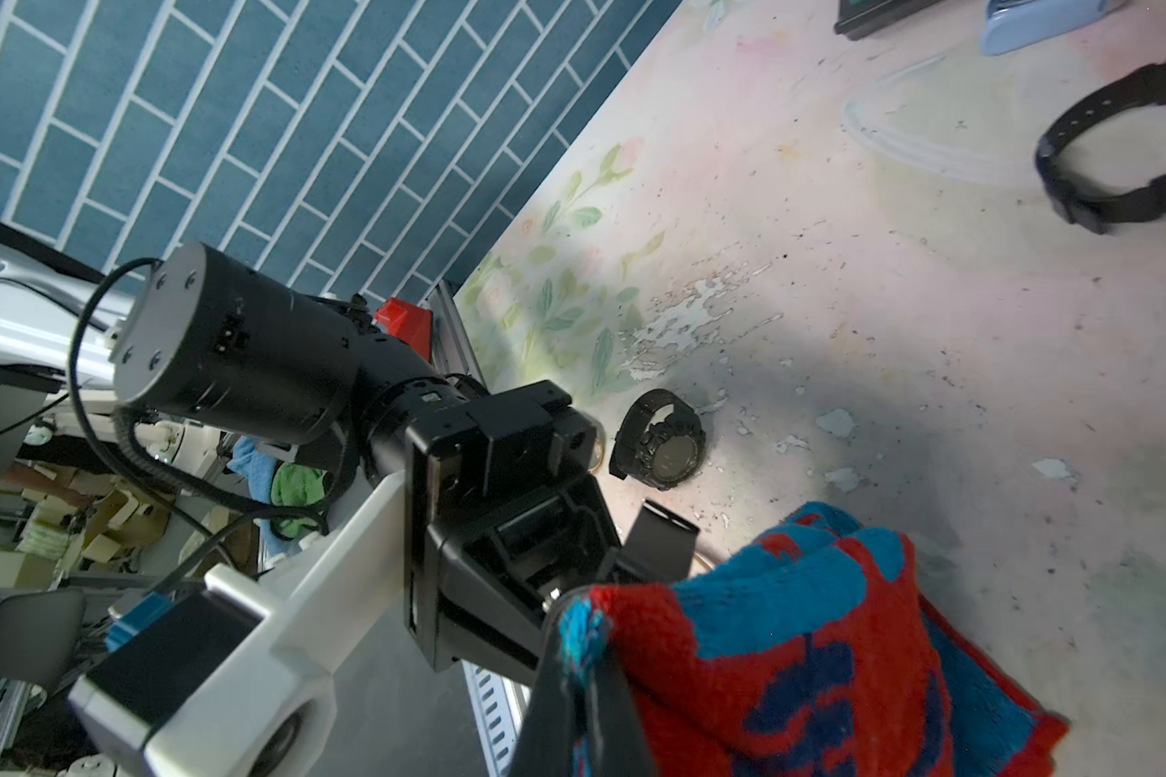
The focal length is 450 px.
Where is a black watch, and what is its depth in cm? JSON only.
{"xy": [659, 453], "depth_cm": 33.7}
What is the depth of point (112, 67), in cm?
43.2
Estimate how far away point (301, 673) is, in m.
0.105
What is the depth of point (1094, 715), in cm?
20.2
